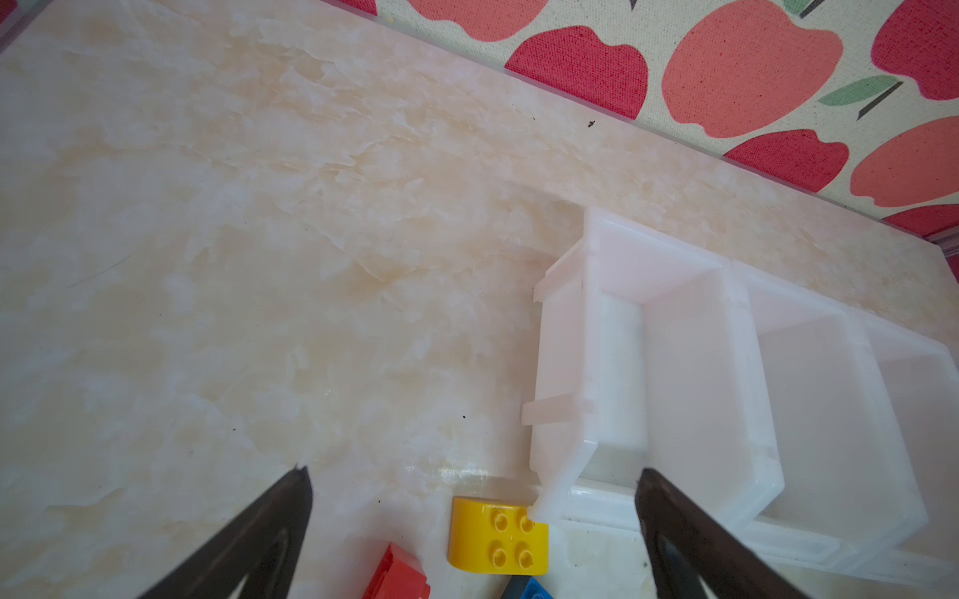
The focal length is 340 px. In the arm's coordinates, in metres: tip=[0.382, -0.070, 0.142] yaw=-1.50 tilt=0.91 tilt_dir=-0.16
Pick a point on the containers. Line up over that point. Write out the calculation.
Containers: pixel (566, 363)
Where the gripper would land: (411, 468)
Offset right in the image: about 0.083 m
Offset up in the image: about 0.053 m
Image right, in the arm's axes = (cos(yaw), sin(yaw)) = (cos(-1.50), sin(-1.50)) = (0.071, -0.997)
Image up, in the arm's axes = (-sin(yaw), cos(yaw)) = (0.997, 0.071)
Move = offset right * image right + offset up * image up = 0.083 * (0.071, -0.997) + 0.053 * (0.997, 0.071) = (0.059, -0.079) m
Target = tip + move = (0.382, -0.070) + (0.059, -0.079) = (0.441, -0.149) m
Distance to move = sqrt(0.059^2 + (-0.079)^2) = 0.099 m
Lined up before the move (within 0.02 m)? 0.099 >= 0.02, so no
